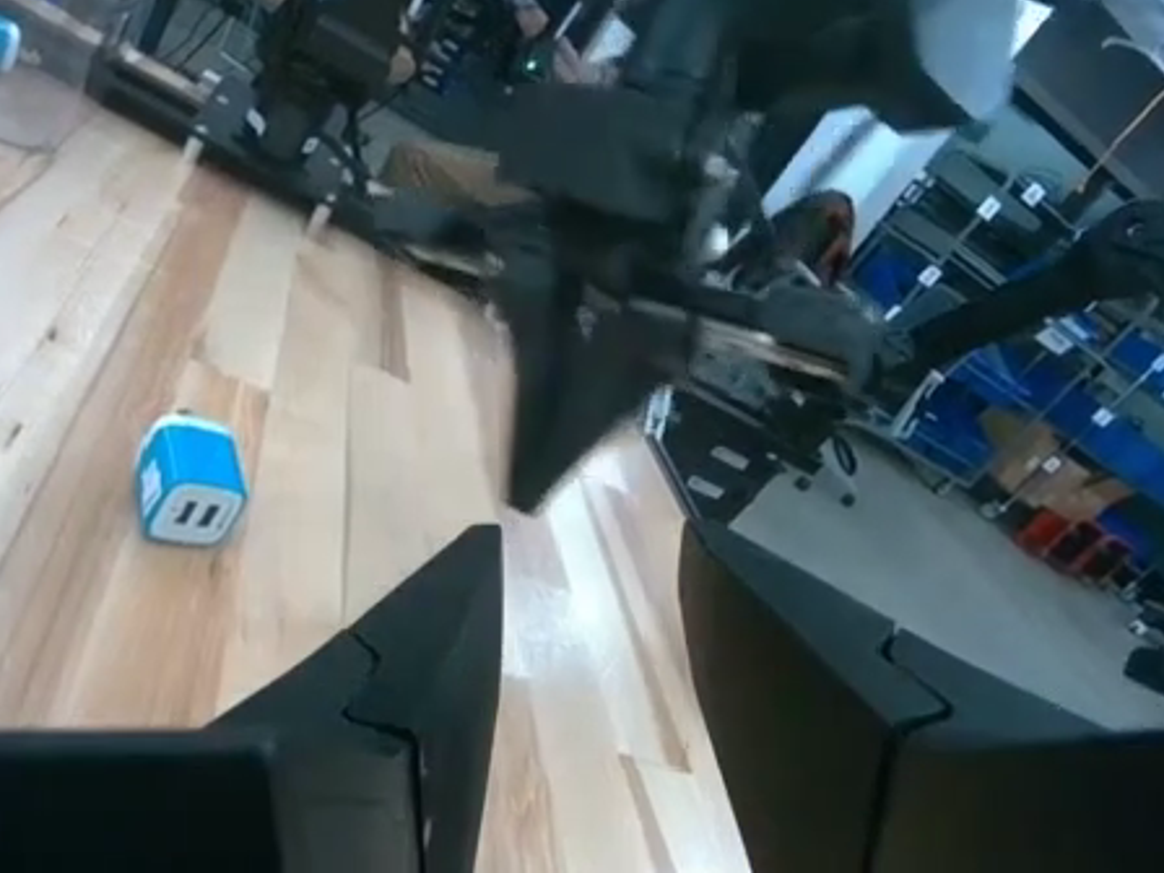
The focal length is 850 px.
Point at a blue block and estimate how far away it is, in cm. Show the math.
Location: (193, 492)
Edges: (192, 417), (192, 544)
Span in the image = 544 − 417 = 127 px
True span ≈ 5.0 cm
Distance = focal length × true span ÷ span in the image = 850 × 5.0 ÷ 127 = 33.5 cm
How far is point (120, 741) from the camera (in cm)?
3.5
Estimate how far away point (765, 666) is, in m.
0.08
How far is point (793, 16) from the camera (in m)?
0.26
